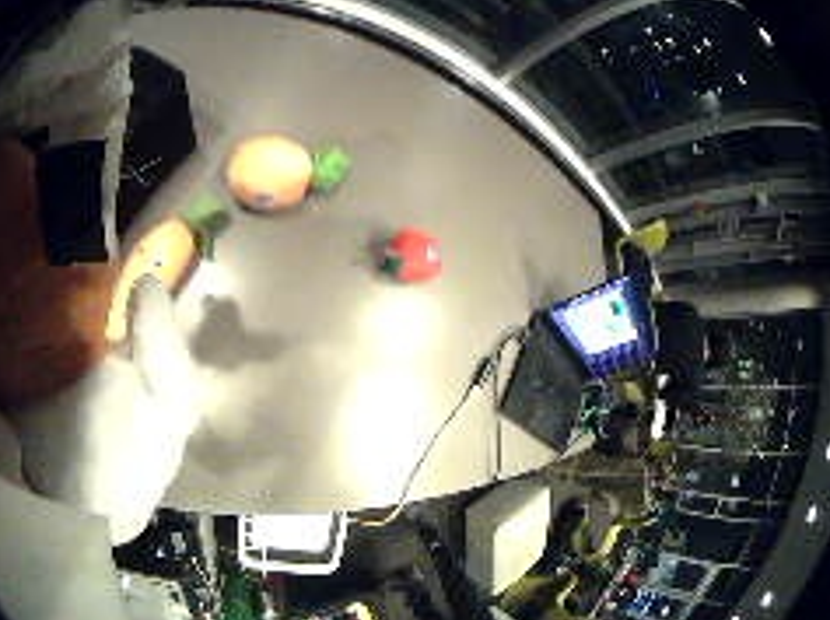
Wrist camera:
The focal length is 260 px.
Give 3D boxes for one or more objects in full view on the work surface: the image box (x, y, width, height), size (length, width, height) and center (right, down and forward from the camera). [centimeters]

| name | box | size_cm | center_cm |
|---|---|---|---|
| red strawberry | [382, 228, 59, 56] | [7.6, 6.9, 7.1] | [-1.3, -7.2, 38.5] |

